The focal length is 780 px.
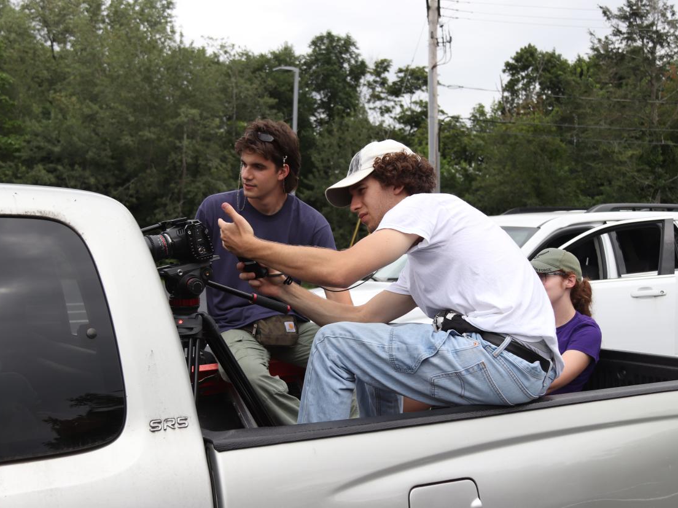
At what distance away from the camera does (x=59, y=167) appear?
3677 centimetres

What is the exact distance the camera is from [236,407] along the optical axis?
119 inches

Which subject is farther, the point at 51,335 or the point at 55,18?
the point at 55,18

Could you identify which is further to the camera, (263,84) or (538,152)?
(263,84)

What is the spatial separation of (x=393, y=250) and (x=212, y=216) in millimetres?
1383

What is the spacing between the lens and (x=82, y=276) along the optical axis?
1.72 meters

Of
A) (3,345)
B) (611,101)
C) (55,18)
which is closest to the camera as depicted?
(3,345)

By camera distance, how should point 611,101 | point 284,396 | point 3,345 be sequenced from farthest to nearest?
point 611,101 > point 284,396 > point 3,345

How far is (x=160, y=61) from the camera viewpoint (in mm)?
37016

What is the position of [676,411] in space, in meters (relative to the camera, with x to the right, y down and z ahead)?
(0.99, 0.46, 2.28)

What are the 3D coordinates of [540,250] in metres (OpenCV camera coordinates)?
(1.75, -0.03, 6.73)

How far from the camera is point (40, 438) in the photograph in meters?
1.59

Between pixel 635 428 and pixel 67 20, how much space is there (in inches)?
2210

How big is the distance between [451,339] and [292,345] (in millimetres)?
1202

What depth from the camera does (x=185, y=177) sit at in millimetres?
37865

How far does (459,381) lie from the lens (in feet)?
7.54

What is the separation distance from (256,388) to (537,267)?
4.75 ft

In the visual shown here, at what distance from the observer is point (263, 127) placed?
363 cm

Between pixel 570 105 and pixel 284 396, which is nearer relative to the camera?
pixel 284 396

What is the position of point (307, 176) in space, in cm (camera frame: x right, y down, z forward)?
(-172, -422, 4215)

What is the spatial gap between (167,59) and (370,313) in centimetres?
3622

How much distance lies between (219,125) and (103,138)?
19.1 feet

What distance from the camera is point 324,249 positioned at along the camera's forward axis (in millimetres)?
2470
